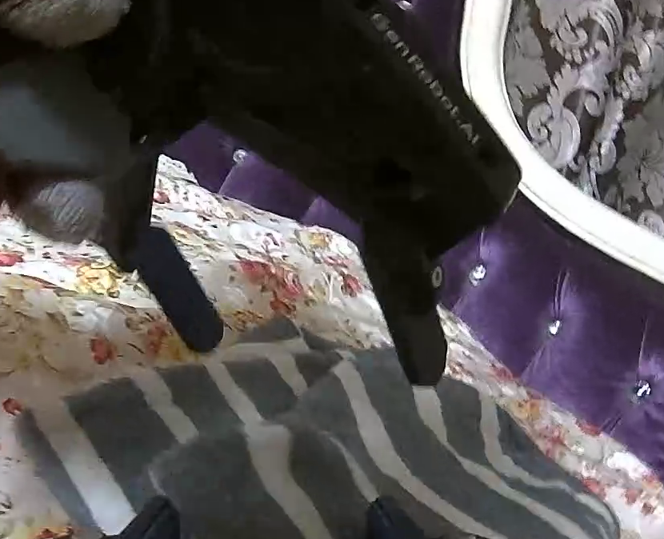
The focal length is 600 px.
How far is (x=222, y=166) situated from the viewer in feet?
2.139

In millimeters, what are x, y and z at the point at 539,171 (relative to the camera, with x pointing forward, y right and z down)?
(553, 201, -100)

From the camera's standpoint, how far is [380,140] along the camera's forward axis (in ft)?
0.369

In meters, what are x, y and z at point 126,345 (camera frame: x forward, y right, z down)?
(0.261, -0.094, 0.033)

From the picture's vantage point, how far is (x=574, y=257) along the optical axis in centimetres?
50.4

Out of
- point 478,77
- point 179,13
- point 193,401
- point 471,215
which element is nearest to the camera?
point 179,13

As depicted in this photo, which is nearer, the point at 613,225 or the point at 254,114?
the point at 254,114

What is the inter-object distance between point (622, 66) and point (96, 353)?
0.576 metres

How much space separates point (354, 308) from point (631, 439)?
251 millimetres

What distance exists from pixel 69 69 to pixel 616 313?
47.2 cm

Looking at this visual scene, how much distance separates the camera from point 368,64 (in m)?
0.103

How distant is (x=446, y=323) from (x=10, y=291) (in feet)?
1.149

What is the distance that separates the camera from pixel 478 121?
4.48 inches

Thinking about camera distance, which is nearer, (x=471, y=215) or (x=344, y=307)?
(x=471, y=215)

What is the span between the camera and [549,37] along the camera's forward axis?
54.6 centimetres

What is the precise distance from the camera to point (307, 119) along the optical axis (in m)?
0.112

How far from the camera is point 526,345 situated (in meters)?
0.505

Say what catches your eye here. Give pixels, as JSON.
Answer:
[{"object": "grey striped cloth", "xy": [311, 457]}]
